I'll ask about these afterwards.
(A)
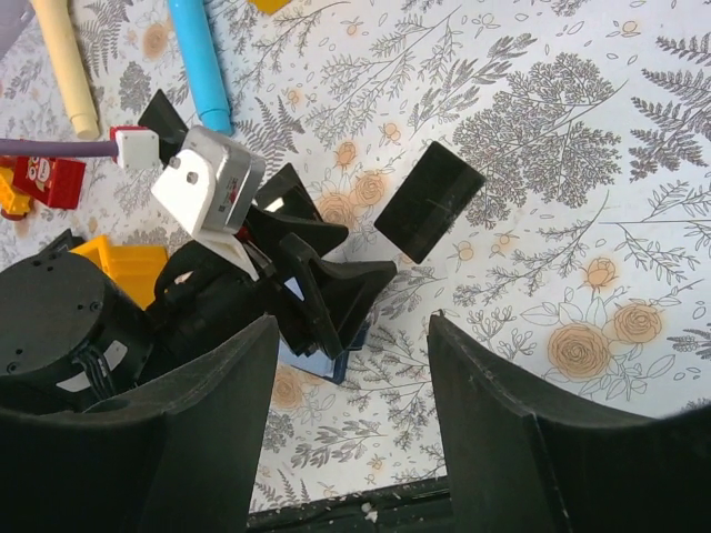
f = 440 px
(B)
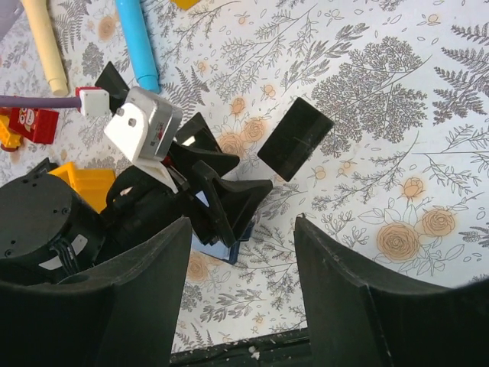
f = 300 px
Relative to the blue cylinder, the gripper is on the right.
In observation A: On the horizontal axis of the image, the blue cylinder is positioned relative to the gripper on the left.
